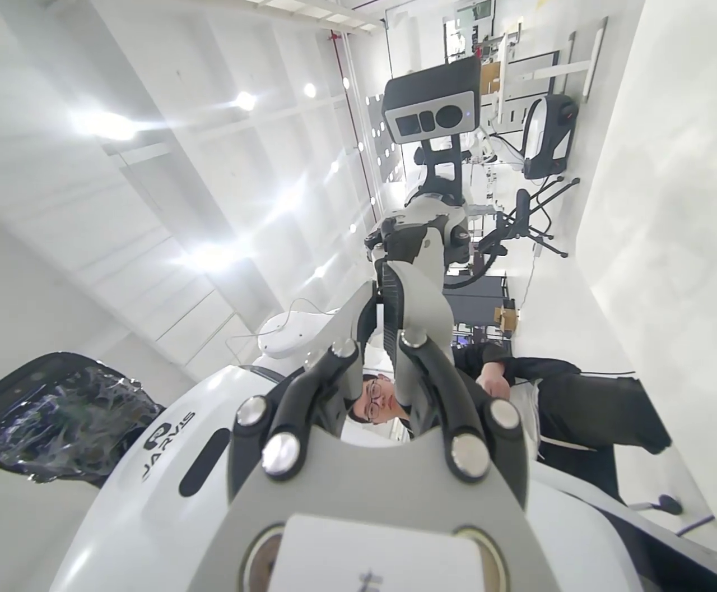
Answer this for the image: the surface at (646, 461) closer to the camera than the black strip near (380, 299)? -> No
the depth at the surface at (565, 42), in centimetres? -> 237.5 cm
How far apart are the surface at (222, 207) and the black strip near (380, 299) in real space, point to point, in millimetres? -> 4159 mm
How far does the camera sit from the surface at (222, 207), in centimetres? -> 349.8 cm
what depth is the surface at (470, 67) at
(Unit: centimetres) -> 15.7 cm
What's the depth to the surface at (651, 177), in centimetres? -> 25.5 cm
